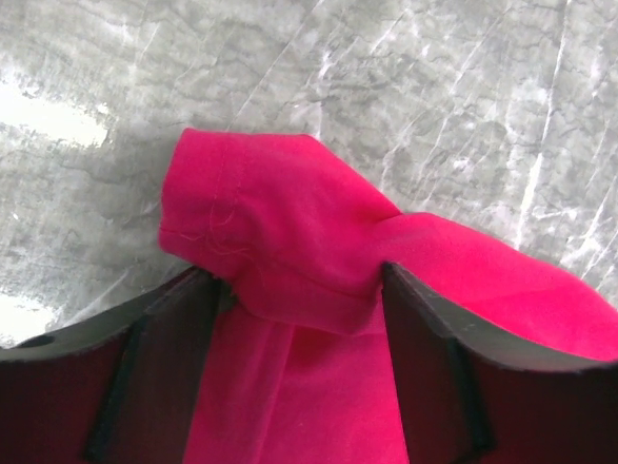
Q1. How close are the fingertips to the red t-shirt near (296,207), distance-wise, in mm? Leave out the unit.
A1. 23

